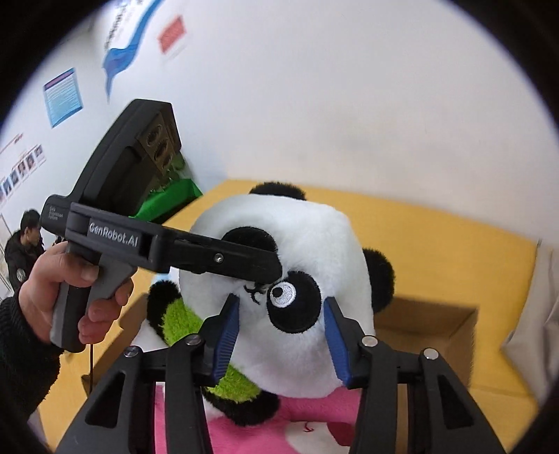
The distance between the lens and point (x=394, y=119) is 37.7cm.
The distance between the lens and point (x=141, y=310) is 24.8cm.
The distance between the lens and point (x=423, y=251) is 32.2cm.
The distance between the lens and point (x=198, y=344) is 7.3cm.
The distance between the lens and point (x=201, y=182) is 102.7cm.
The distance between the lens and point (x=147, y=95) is 80.2cm.
